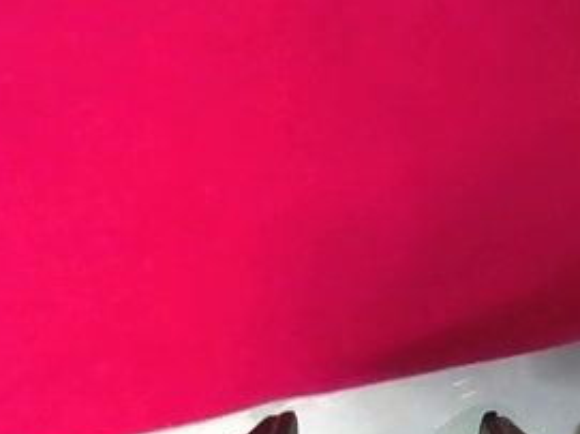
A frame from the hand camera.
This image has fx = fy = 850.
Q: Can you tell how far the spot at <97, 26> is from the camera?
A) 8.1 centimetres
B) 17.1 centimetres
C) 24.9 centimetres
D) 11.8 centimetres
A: B
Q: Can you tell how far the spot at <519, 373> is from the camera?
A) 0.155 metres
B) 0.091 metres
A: A
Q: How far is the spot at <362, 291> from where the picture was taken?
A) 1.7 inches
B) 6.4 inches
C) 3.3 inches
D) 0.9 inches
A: B
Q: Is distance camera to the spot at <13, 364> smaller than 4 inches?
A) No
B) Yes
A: A
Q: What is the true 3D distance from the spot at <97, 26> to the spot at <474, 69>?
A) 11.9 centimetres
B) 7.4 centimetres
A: B
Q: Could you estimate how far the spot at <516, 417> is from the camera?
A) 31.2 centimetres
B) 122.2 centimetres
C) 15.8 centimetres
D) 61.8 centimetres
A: C
